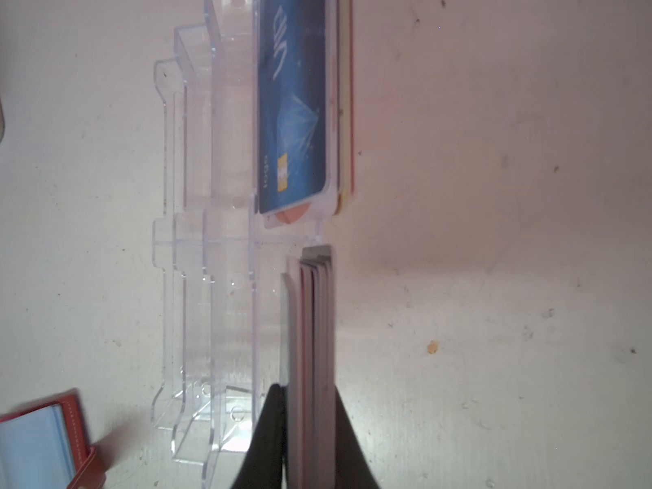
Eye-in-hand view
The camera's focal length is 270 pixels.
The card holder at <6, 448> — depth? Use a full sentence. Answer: Relative to the camera, the card holder at <6, 448> sits at a depth of 0.198 m.
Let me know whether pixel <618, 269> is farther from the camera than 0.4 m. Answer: No.
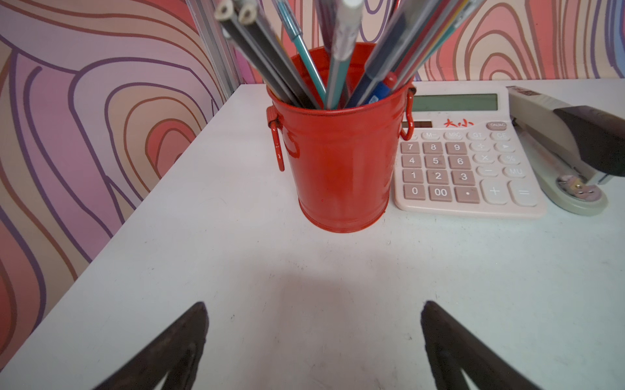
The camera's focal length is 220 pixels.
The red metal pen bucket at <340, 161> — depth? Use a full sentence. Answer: Relative to the camera, the red metal pen bucket at <340, 161> sits at a depth of 0.138 m.
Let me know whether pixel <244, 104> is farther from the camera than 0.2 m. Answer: Yes.
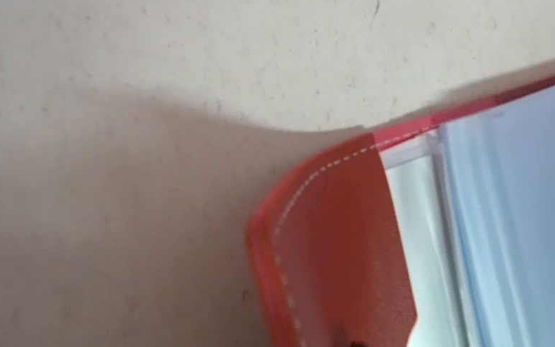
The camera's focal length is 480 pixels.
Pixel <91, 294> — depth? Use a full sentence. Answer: Relative to the camera, pixel <91, 294> sits at a depth of 0.086 m.
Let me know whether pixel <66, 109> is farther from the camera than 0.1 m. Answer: No.
